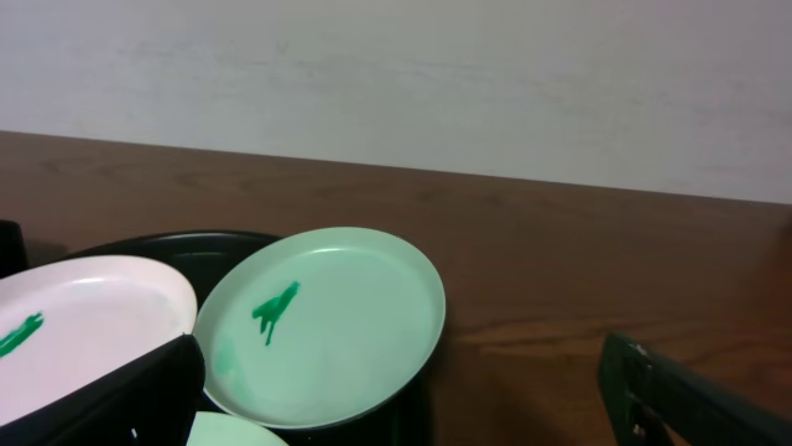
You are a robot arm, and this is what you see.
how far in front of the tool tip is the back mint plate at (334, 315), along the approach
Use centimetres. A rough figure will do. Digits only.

18

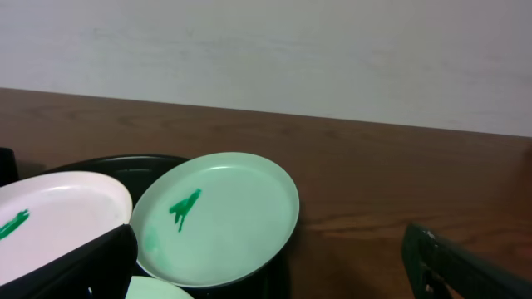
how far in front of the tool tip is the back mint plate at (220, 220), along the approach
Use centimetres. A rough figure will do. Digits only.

17

